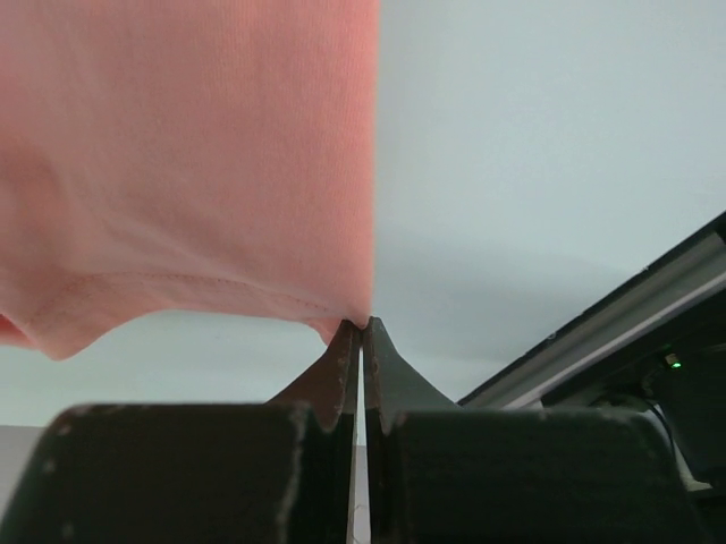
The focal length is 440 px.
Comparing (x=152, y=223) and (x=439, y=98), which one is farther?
(x=152, y=223)

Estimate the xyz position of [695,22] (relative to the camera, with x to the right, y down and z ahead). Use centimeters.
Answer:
(8.2, -6.3, 11.0)

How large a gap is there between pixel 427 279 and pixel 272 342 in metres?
0.090

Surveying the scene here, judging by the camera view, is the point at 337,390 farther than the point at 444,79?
No

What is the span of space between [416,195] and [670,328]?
171 mm

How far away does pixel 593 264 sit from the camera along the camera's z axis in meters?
0.189

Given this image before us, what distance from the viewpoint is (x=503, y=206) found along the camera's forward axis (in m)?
0.158

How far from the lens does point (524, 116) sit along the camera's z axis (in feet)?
0.421

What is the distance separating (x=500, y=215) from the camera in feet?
0.529

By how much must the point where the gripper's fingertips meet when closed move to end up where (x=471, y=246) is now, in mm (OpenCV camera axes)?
(43, -29, 25)

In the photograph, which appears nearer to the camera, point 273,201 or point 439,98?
point 439,98

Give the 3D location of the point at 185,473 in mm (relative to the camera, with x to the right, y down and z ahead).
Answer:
(-13, 14, 32)

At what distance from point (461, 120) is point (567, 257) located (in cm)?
8.8

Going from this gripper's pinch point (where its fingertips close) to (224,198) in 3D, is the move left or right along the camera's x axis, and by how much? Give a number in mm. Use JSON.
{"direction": "left", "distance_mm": 46}

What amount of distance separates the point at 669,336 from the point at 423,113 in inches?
7.58

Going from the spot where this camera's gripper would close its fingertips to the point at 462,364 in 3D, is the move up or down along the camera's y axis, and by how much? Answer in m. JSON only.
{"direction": "down", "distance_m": 0.035}

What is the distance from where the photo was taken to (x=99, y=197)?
0.151 m

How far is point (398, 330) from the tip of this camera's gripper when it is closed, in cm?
7.6

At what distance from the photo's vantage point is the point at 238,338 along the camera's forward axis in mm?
222

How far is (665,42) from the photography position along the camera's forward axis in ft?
0.372

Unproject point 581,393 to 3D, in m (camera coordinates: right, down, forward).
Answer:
(0.140, 0.077, 0.287)

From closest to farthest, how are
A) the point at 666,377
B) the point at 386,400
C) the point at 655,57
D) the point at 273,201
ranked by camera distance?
the point at 386,400 < the point at 655,57 < the point at 273,201 < the point at 666,377

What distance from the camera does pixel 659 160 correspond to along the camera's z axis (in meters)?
0.145

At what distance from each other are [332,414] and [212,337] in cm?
16.4

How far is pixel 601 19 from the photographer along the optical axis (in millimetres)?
108

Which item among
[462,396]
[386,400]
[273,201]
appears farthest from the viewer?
[462,396]

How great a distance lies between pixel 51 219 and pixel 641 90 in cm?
19.7
